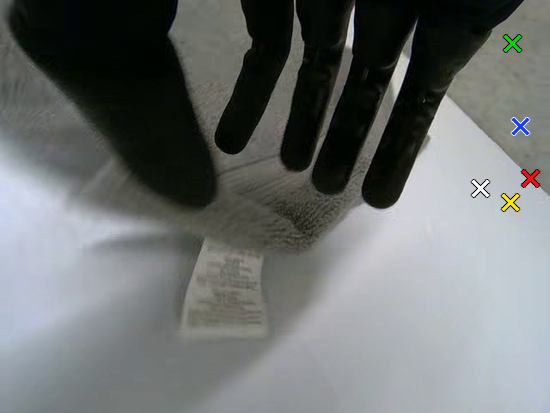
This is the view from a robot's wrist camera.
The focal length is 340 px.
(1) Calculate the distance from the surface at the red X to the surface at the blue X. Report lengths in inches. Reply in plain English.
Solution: distance from the surface at the red X to the surface at the blue X is roughly 3.3 inches
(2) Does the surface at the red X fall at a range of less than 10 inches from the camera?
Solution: No
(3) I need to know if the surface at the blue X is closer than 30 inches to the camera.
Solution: Yes
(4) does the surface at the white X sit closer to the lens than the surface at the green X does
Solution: Yes
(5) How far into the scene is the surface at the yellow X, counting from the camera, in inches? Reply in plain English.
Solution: The surface at the yellow X sits 17.9 inches from the camera.
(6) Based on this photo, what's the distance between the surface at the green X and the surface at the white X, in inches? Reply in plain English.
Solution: The surface at the white X lies at a distance from the surface at the green X of about 9.8 inches.
